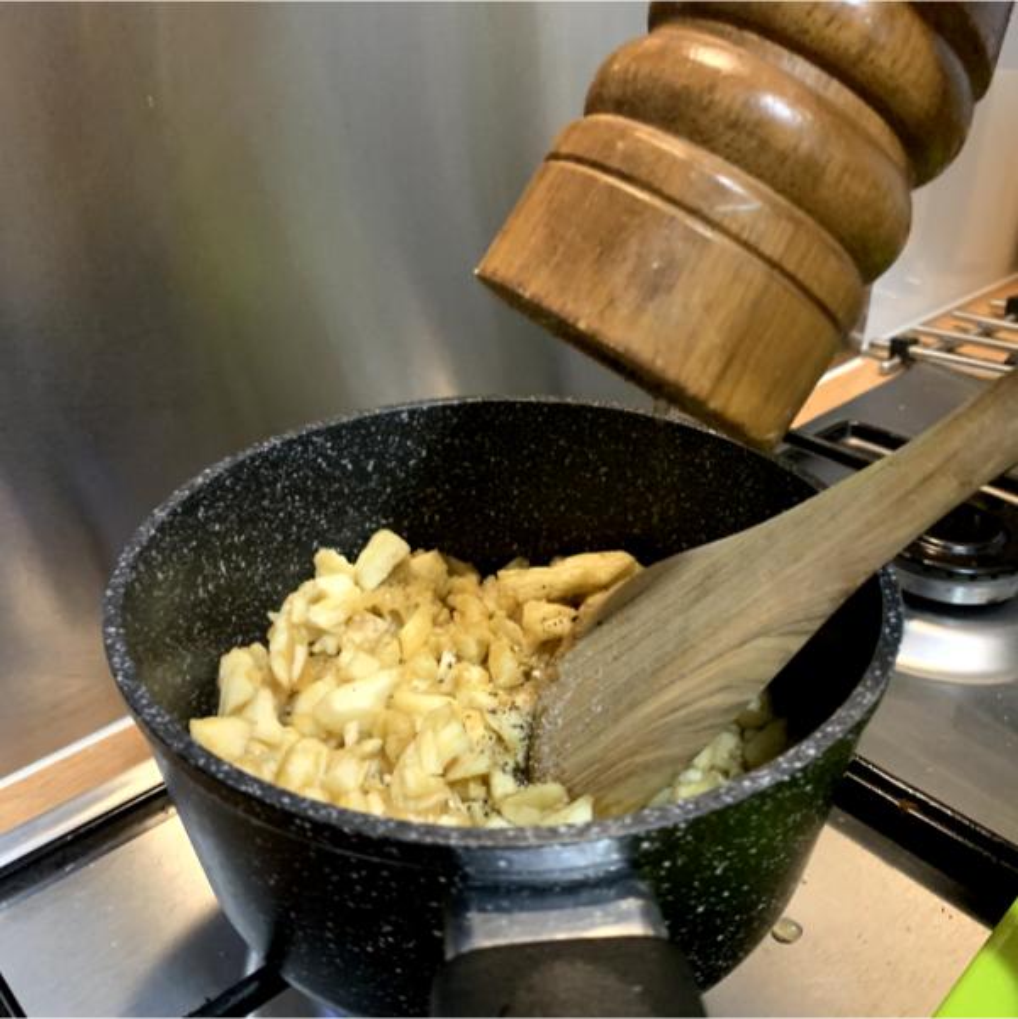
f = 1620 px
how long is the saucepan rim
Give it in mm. 159
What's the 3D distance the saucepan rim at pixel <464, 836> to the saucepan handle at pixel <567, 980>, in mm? 35
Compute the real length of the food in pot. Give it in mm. 156
